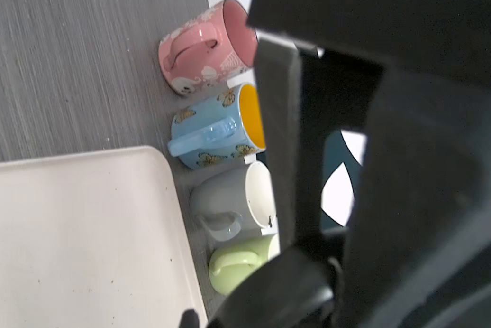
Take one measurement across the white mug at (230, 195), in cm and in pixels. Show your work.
Physical size ≈ 7.2 cm
Edge pixels: (224, 172), (241, 229)
Size in pixels = √((241 - 224)² + (229 - 172)²) = 59 px
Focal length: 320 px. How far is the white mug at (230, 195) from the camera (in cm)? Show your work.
Distance from the camera = focal length × physical size / size in pixels = 320 × 7.2 / 59 = 39.1 cm
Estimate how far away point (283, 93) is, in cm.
7.3
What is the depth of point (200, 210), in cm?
42.3
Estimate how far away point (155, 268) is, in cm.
36.4
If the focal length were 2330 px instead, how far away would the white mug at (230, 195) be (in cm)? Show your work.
Distance from the camera = focal length × physical size / size in pixels = 2330 × 7.2 / 59 = 284.3 cm
